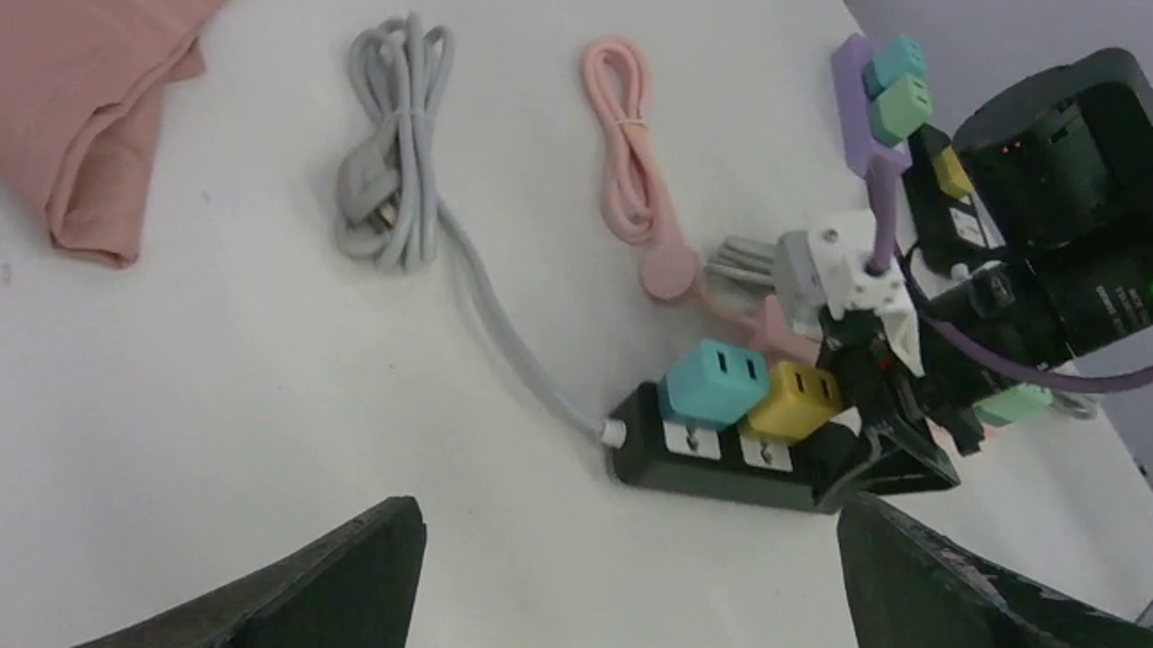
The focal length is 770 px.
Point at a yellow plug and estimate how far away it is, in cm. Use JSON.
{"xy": [802, 403], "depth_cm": 39.6}
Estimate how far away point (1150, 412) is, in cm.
78.5
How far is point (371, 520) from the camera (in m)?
0.124
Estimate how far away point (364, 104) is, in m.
0.440
